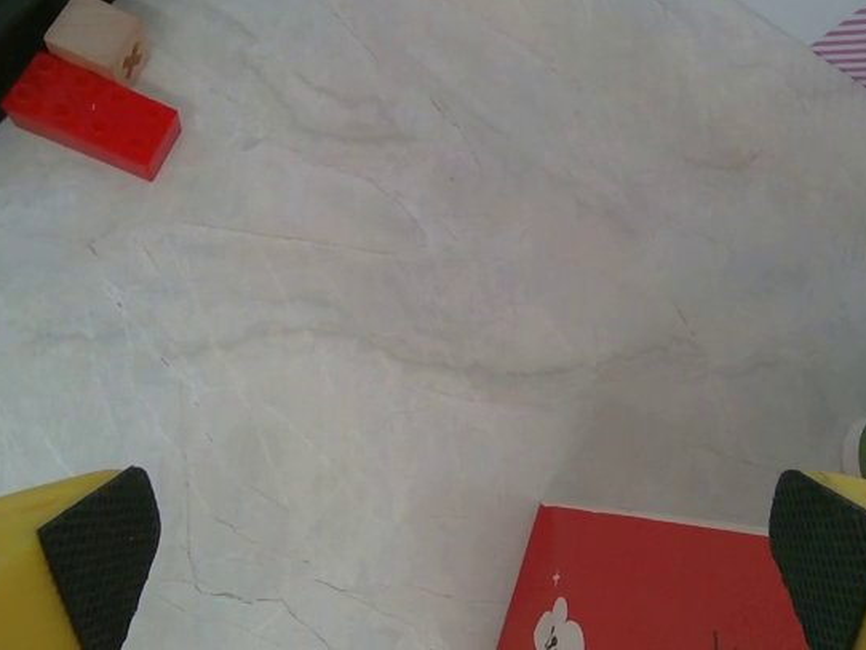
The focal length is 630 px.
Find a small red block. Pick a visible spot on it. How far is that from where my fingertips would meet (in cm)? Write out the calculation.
Where the fingertips would meet: at (464, 506), depth ≈ 9.3 cm
Small red block: at (61, 103), depth ≈ 27.4 cm
Forward = object depth - fingertip depth = 27.4 - 9.3 = 18.1 cm
Right of the fingertips ≈ -17.6 cm
Down from the fingertips ≈ -10.8 cm
Straight-line distance = sqrt(forward^2 + right^2 + down^2) = sqrt(18.1^2 + (-17.6)^2 + (-10.8)^2) = 27.5 cm
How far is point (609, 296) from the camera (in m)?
0.36
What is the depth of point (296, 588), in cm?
26.9
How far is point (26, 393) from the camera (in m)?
0.26
